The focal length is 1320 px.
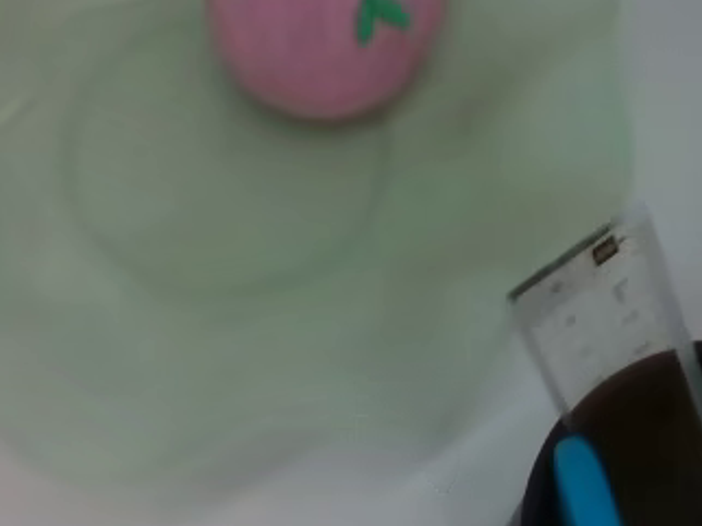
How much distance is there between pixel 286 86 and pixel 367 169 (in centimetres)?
3.8

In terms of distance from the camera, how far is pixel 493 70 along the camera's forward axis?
373 millimetres

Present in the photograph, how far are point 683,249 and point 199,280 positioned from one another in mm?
138

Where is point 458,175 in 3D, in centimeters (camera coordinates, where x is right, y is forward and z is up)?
(3.1, 37.4, 2.5)

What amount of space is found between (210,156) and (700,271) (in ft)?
0.476

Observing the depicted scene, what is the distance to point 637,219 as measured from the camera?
37.9 centimetres

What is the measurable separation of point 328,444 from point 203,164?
8.8cm

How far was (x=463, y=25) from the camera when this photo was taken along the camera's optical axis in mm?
379

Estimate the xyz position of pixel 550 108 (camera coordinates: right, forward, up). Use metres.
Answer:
(0.054, 0.352, 0.042)

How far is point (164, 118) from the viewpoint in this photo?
1.272ft

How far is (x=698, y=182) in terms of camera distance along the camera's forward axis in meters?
0.384

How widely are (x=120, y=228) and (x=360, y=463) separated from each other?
0.309 feet

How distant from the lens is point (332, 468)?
0.353m

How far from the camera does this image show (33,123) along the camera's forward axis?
1.265ft

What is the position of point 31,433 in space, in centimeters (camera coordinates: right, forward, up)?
(-8.2, 35.7, -4.4)

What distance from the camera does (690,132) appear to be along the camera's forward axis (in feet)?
1.278

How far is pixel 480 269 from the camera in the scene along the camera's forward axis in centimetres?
35.8

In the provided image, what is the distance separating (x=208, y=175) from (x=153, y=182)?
0.015 metres
